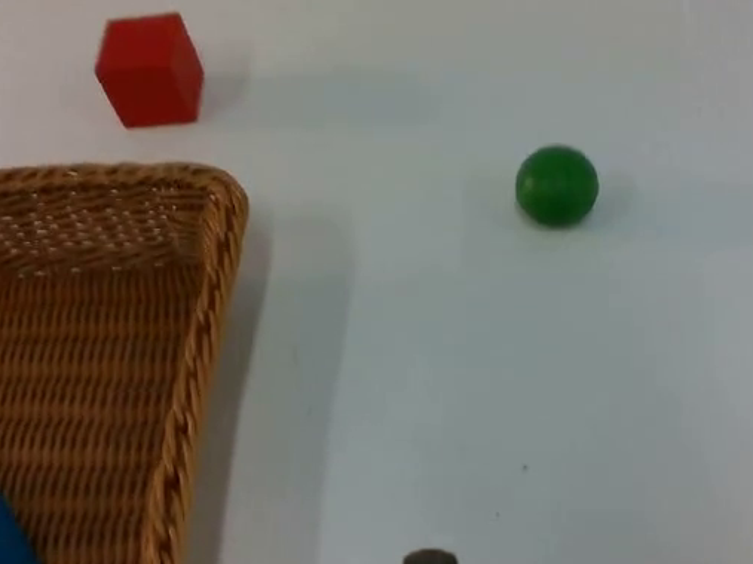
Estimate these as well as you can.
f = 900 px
Query: Physically speaking, which is wider, the red cube at [149, 73] or the green ball?
Result: the red cube
Query: which direction does the green ball need to be dragged to reach the red cube at [149, 73], right or left?
Result: left
Query: Which direction must the basket at [89, 273] be moved, horizontally, to be centred in the photograph?
Result: right
Query: Which way, up or down in the image, would the green ball have to slide to end up at the red cube at [149, 73]?
Result: up
Query: Up or down: where is the basket at [89, 273] in the image relative to the red cube at [149, 73]?
Result: down
